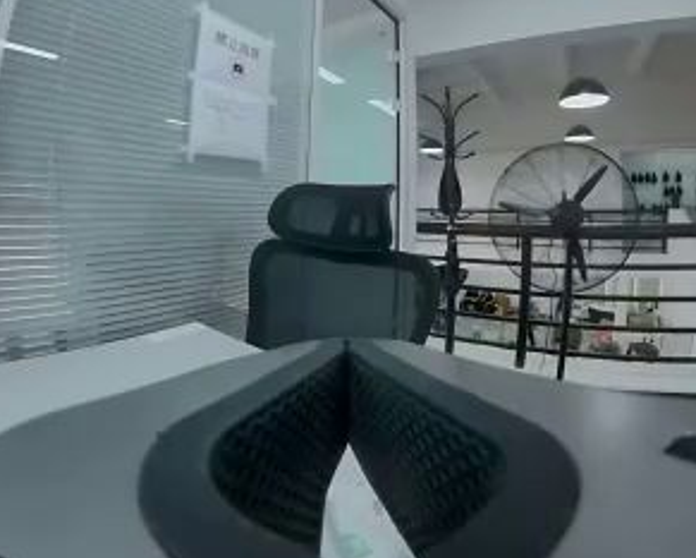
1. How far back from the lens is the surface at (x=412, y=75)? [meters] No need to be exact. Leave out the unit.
2.03
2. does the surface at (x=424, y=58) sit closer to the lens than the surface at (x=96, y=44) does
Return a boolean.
false
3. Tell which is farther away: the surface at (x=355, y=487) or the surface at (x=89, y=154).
surface at (x=89, y=154)
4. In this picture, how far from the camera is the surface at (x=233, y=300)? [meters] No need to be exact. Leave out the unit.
1.18
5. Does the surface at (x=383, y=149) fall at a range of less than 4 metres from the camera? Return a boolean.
true
